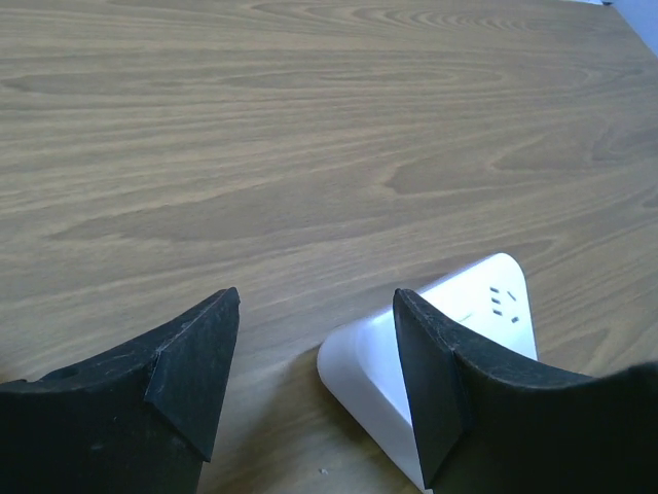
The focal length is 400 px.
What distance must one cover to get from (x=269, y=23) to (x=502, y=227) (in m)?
0.231

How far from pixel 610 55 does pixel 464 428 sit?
0.615 metres

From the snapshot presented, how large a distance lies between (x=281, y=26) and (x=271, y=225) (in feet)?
0.580

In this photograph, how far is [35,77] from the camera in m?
0.214

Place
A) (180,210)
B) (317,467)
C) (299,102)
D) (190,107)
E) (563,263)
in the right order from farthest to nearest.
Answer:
(563,263) → (299,102) → (190,107) → (180,210) → (317,467)

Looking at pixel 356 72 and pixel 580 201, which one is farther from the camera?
pixel 580 201

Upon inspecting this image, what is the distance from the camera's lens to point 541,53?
1.448 feet

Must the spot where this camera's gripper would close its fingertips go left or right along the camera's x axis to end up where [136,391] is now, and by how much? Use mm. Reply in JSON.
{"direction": "left", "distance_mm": 31}

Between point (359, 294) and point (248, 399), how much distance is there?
0.081 metres

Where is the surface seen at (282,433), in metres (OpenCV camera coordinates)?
(-0.022, 0.081, 0.179)

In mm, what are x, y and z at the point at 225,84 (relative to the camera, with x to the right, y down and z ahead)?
(-69, -108, 258)

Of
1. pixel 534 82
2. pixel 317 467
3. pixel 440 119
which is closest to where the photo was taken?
pixel 317 467

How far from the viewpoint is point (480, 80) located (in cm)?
37.0

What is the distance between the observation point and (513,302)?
213 mm

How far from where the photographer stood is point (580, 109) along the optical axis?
41.4 cm

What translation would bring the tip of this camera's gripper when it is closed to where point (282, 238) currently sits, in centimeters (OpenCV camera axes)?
(-2.2, -2.4, 7.4)

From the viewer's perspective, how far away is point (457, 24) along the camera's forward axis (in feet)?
1.322

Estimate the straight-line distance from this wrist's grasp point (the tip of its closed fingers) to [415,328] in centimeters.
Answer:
4.5

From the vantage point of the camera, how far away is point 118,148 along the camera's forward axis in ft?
0.697

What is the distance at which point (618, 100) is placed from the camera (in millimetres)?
458

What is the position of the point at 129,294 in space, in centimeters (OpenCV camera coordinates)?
(-9.2, 1.9, 18.2)

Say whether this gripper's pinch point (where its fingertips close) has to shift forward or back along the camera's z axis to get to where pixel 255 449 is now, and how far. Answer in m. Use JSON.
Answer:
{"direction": "forward", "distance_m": 0.023}

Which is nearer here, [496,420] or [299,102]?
[496,420]

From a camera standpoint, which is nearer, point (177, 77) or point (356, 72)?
point (177, 77)

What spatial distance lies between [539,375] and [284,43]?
0.295m

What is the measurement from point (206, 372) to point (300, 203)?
14.0 centimetres

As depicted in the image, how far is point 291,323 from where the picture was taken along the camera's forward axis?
20.3cm
